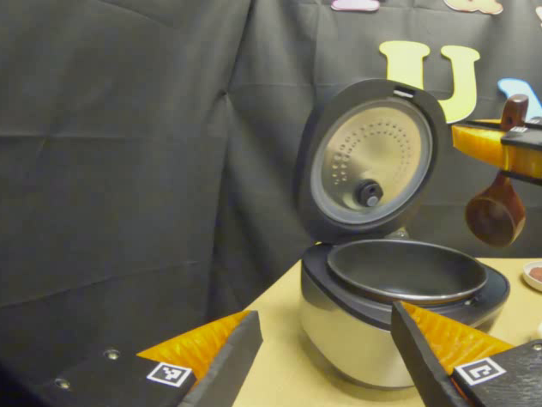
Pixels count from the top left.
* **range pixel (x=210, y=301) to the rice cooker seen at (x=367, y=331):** 81.8 centimetres.
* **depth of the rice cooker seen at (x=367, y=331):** 22.4 centimetres.
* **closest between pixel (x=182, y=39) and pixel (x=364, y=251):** Pixel (x=364, y=251).
